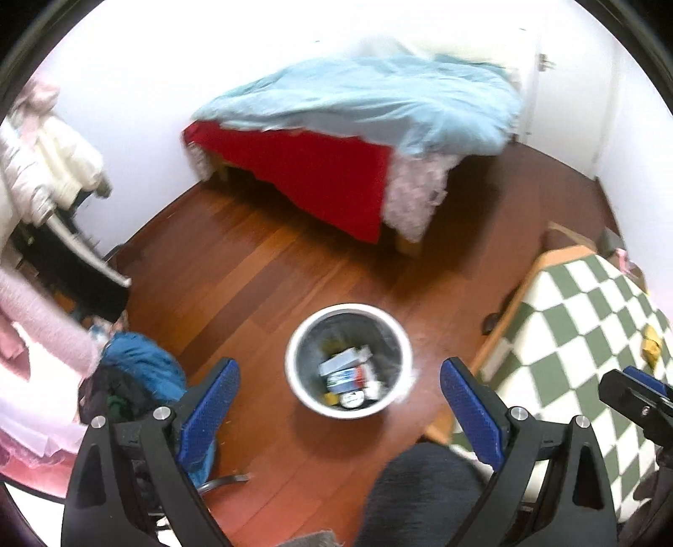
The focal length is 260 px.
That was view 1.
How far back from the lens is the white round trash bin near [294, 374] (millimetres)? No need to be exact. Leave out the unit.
474
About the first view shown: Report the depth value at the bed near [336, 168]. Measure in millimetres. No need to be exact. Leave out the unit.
801
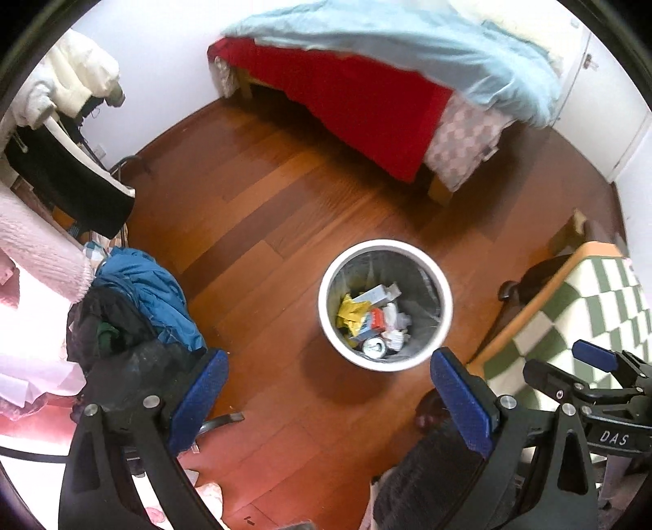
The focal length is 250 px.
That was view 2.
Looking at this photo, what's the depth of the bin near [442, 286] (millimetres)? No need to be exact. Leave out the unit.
432
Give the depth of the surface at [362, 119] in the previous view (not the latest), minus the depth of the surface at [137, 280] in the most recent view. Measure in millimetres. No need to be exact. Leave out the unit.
79
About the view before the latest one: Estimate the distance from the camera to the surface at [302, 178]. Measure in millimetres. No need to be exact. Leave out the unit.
935
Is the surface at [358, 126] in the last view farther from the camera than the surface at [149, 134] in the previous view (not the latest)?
No
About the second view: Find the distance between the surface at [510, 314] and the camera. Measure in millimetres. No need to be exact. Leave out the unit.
601
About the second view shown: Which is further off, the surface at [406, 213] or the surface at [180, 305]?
surface at [406, 213]
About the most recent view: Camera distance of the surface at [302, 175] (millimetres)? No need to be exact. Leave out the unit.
908
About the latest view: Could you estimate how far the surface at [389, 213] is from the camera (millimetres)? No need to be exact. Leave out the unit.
824
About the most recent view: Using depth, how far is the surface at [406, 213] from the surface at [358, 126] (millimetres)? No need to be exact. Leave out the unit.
352
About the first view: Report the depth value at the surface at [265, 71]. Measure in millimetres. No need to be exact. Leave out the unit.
1330
